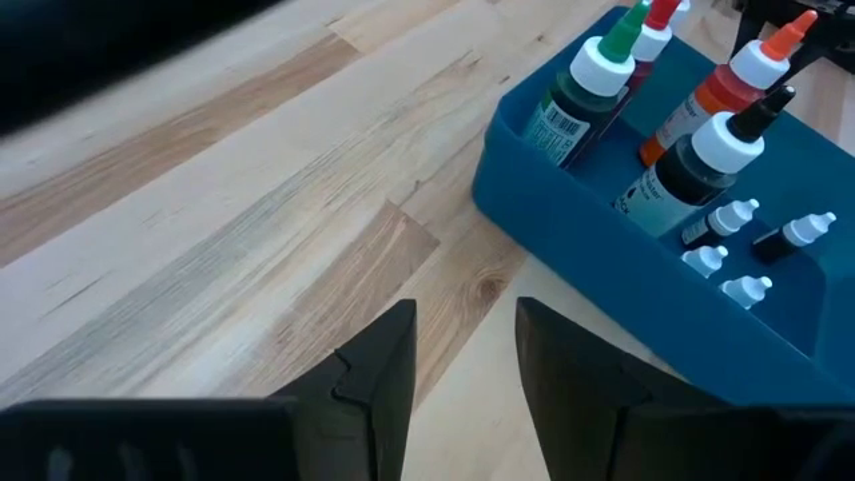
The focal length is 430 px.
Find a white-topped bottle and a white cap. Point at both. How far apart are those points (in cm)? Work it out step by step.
White-topped bottle: at (719, 225), depth ≈ 27.5 cm
White cap: at (597, 74), depth ≈ 21.0 cm
Difference in the image plane ≈ 12.5 cm
Depth difference = 27.5 - 21.0 = 6.5 cm
Total distance = √(difference in the image plane² + depth difference²) = √(12.5² + 6.5²) = 14.1 cm
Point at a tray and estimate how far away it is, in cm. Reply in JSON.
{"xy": [764, 354], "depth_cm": 20.6}
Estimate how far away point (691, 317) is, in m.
0.219
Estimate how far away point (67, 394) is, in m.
0.169
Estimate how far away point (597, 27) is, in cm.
28.7
